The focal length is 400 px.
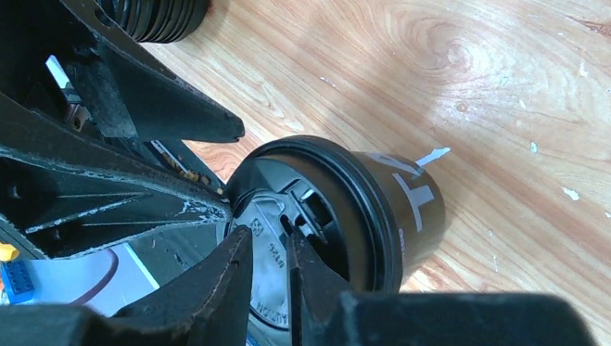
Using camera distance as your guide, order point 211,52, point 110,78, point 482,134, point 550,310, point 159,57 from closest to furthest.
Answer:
point 550,310 < point 110,78 < point 482,134 < point 211,52 < point 159,57

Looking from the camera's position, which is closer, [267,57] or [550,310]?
[550,310]

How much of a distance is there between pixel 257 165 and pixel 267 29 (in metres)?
0.158

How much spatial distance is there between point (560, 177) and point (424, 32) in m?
0.099

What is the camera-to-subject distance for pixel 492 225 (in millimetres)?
207

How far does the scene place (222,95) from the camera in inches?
12.49

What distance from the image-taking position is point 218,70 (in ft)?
1.043

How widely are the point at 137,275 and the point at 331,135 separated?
300 millimetres

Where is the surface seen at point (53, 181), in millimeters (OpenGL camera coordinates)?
(-96, -3, -146)

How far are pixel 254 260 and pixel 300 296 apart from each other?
77 millimetres

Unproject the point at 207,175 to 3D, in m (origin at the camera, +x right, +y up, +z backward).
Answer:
(-0.093, -0.003, -0.370)

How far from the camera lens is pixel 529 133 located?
0.193m

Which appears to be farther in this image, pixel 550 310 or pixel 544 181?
pixel 544 181

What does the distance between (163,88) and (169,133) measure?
0.091 feet

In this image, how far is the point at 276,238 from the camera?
0.497 ft

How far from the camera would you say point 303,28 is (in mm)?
264

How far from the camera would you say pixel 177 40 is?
1.063 feet

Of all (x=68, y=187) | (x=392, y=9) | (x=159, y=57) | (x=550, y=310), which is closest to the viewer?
(x=550, y=310)

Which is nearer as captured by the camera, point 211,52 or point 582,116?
point 582,116

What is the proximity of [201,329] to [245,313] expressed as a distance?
0.067 m

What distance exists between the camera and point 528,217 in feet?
0.647

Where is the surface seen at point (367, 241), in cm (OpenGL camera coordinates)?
(2.1, -2.4, -13.7)

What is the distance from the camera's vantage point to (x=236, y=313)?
0.361 feet
